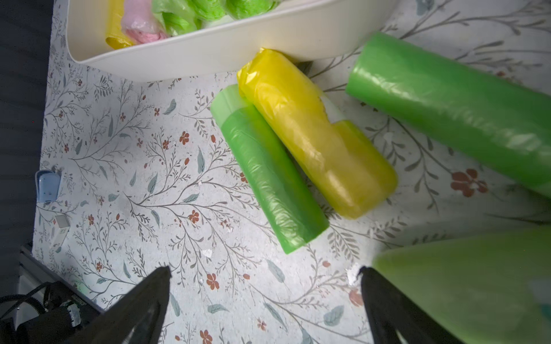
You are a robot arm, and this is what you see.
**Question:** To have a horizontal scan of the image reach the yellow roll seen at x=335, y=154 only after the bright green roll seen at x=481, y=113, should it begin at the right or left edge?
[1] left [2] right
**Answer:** [2] right

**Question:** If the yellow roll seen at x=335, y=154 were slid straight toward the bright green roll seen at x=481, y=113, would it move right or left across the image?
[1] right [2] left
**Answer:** [1] right

